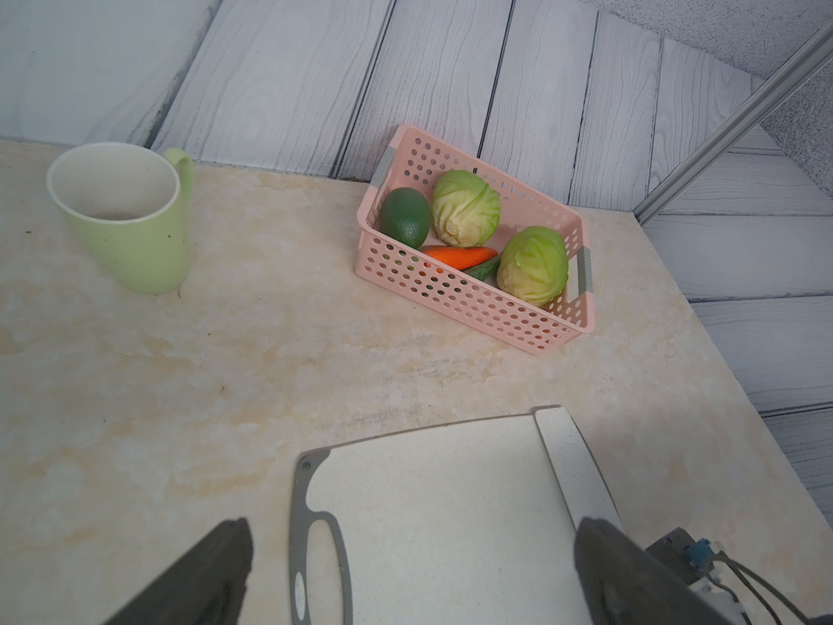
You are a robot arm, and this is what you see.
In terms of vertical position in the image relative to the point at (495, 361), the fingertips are further down.
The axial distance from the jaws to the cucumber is 39 cm.
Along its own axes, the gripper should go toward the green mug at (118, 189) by 23 cm to the left and 5 cm up.
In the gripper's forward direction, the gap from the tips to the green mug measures 24 cm.
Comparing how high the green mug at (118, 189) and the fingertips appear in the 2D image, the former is higher.
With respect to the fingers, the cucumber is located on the right.
